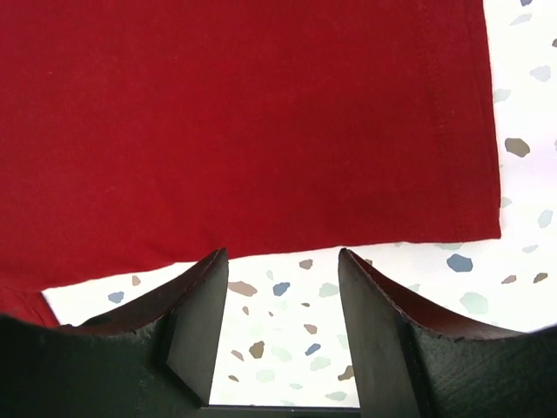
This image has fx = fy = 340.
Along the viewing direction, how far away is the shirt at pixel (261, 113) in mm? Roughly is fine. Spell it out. Two hundred five millimetres.
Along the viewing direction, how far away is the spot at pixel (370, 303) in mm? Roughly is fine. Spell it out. Ninety-three millimetres.
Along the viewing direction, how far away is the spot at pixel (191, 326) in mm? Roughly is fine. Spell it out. Ninety-one millimetres.
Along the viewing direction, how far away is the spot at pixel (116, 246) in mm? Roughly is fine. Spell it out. Two hundred sixty-eight millimetres.
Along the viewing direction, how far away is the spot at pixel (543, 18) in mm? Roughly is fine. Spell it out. One hundred fifty-nine millimetres.
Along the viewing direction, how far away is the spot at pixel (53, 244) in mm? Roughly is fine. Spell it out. Two hundred eighty-two millimetres.
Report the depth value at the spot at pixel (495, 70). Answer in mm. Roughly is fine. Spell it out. One hundred seventy-one millimetres.
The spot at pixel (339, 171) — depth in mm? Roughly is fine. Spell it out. Two hundred seven millimetres.
